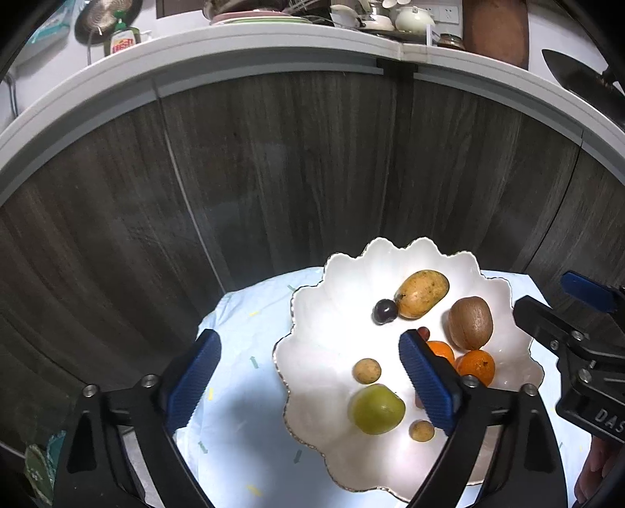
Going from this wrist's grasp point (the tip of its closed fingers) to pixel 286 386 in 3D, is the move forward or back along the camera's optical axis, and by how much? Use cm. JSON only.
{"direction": "forward", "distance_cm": 4.8}

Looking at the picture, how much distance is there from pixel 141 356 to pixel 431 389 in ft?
1.616

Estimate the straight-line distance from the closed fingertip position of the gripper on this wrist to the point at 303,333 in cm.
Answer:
10.0

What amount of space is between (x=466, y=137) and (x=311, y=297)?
0.403 meters

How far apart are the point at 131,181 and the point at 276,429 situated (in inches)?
12.64

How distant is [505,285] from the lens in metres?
0.219

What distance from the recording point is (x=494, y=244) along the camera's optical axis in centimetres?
38.0

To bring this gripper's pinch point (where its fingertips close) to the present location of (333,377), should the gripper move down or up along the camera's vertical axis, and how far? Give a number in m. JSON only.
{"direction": "down", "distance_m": 0.081}

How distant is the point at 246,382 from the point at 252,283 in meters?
0.250

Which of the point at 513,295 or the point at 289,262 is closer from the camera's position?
the point at 513,295

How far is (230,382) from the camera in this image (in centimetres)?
23.0

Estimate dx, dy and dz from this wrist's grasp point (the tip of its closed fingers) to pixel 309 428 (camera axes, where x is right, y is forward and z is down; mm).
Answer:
(0, 29, 95)

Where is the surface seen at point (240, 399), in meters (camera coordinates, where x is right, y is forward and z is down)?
(-0.073, 0.217, 0.141)

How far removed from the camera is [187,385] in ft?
0.231

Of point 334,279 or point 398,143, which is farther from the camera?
point 398,143

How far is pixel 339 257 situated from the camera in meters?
0.263

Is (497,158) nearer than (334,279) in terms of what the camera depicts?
No

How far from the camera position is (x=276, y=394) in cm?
22.3

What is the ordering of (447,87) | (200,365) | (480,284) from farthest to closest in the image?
(447,87), (480,284), (200,365)

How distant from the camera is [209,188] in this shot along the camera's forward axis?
0.296m

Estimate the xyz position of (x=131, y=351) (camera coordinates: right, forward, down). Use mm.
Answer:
(-336, 337, 160)

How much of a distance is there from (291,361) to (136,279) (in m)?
0.265

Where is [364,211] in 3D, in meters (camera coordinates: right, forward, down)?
(0.133, 0.563, -0.131)

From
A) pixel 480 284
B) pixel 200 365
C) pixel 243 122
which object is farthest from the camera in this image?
pixel 243 122

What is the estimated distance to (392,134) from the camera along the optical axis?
0.459 meters

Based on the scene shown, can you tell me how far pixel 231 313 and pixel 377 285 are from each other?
0.612 feet

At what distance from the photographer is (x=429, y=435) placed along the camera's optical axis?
163mm
